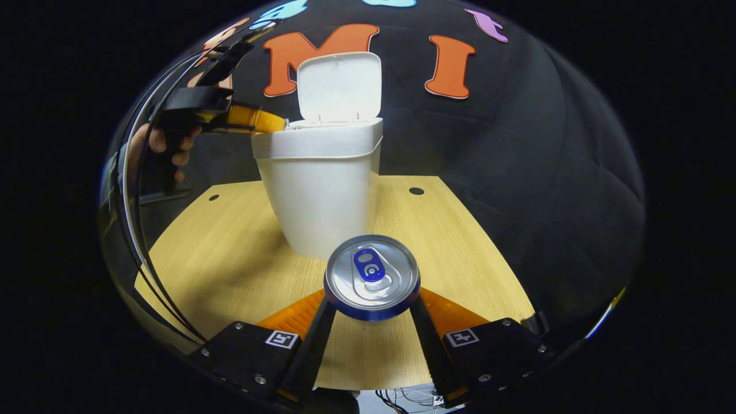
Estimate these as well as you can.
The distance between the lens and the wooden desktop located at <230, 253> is 35 centimeters.
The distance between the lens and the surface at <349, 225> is 29 centimeters.
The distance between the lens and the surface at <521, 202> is 53 centimeters.
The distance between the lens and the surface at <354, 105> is 32 centimeters.
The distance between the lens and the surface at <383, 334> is 22 centimeters.
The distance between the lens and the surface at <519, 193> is 52 centimeters.
